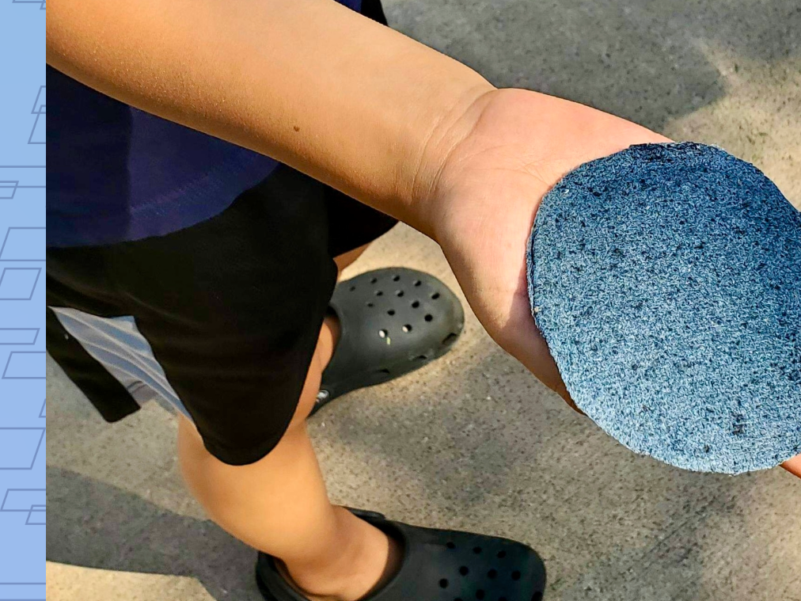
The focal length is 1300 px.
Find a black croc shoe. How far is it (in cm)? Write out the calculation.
Pixel: (389, 329)
Opposite edges: (310, 412), (443, 284)
Apparent size = sqrt((443 - 310)**2 + (412 - 284)**2) = 185 px
Physical size ~ 13.2 cm
Depth = focal length * physical size / apparent size = 1300 * 13.2 / 185 = 92.8 cm
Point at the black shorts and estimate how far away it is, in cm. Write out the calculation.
Pixel: (210, 306)
Opposite edges: (85, 390), (370, 207)
Apparent size = sqrt((370 - 85)**2 + (390 - 207)**2) = 339 px
Physical size ~ 16.4 cm
Depth = focal length * physical size / apparent size = 1300 * 16.4 / 339 = 62.9 cm
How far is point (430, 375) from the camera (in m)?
0.951
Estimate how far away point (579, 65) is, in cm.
108.3
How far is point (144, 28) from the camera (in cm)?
53.4
